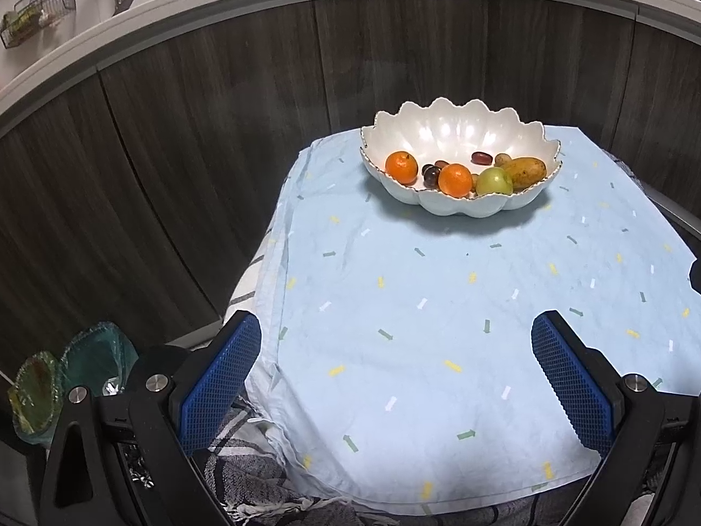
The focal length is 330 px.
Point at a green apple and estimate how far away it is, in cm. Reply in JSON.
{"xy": [495, 182], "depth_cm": 38.8}
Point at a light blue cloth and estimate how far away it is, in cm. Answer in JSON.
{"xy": [454, 311], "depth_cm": 30.2}
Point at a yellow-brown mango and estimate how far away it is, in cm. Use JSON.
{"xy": [524, 172], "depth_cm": 40.0}
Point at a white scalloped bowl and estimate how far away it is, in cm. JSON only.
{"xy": [454, 133], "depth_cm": 53.6}
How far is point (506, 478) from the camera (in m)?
0.176
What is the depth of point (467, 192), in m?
0.412
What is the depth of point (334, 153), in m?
0.537
